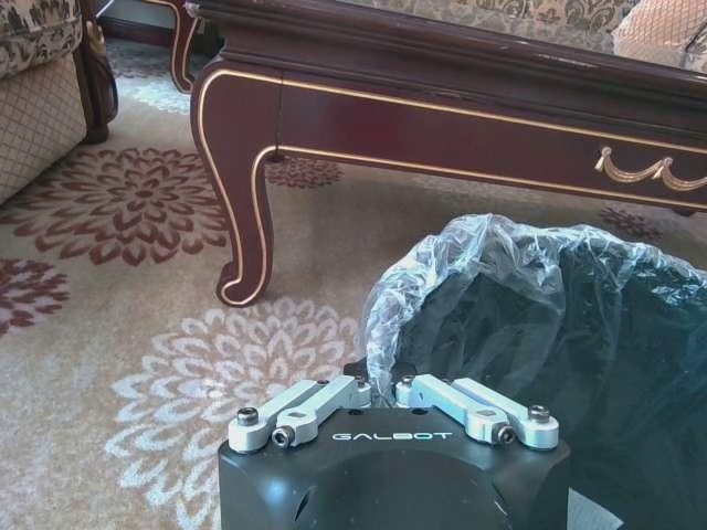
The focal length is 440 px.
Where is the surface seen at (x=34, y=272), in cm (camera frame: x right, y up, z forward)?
(-58.7, -0.2, 79.0)

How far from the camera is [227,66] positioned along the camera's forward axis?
0.57 m

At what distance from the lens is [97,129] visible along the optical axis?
1223mm

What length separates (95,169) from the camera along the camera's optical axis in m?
1.13

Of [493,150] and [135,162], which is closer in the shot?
[493,150]

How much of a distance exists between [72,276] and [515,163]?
0.80 meters

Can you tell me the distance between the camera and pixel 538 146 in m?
0.67

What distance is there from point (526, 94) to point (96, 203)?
3.063 ft

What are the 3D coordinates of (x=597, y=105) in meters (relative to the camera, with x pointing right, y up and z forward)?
(0.351, 0.241, 0.632)

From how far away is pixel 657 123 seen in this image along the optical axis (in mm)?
657

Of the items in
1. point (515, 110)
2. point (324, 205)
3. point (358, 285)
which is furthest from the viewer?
point (324, 205)

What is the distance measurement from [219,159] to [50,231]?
0.50 meters

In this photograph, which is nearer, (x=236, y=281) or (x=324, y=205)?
(x=236, y=281)

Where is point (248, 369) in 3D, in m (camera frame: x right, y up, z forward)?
(-0.173, -0.158, 0.699)

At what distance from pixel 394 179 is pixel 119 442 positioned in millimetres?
1099

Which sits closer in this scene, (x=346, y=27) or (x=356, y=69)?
(x=346, y=27)

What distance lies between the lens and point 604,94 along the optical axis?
0.62 meters

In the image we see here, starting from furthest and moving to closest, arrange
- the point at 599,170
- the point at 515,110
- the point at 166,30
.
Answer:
the point at 166,30 → the point at 599,170 → the point at 515,110

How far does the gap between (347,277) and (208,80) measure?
487mm

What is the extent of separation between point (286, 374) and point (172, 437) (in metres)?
0.19

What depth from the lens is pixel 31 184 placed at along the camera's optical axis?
1.01 metres

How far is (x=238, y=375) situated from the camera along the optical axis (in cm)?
68.3

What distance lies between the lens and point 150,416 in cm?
60.2
